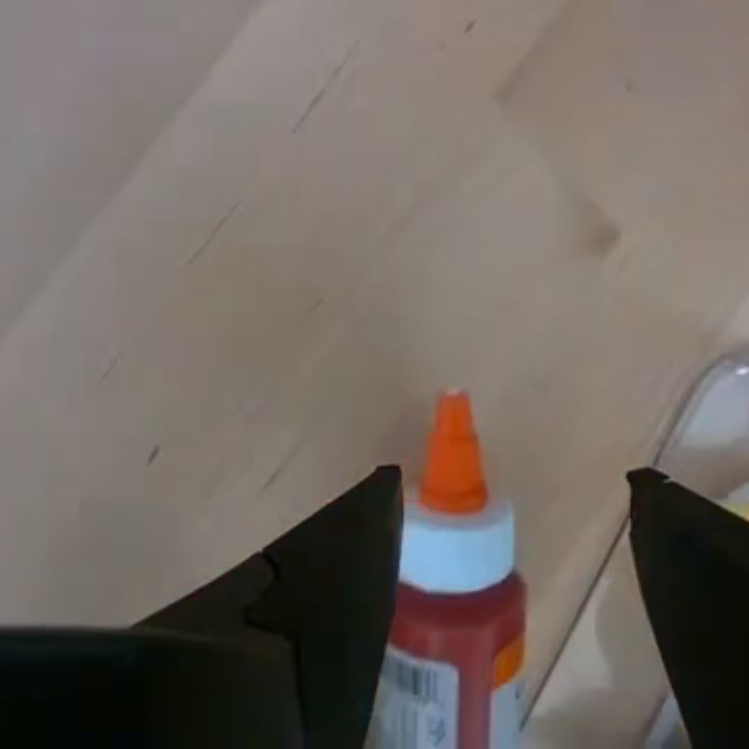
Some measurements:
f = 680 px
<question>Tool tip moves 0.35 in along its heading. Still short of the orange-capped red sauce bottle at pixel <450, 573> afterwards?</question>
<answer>Yep</answer>
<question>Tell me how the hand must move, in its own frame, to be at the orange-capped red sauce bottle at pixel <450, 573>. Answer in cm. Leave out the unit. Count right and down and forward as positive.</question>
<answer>[-1.0, 2.8, 2.0]</answer>
